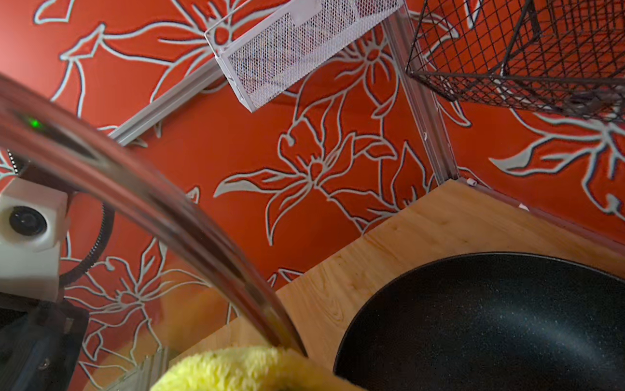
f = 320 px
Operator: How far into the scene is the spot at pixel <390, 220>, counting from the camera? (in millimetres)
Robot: 730 millimetres
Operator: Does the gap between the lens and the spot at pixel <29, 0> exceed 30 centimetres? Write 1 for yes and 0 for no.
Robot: 1
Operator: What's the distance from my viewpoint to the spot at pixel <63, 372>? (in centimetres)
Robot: 17.3 centimetres
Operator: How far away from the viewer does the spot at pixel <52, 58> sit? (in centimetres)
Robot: 47.4 centimetres
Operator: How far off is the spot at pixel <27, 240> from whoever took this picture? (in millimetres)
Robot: 157 millimetres
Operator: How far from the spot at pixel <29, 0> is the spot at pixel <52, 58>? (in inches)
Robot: 3.2 inches
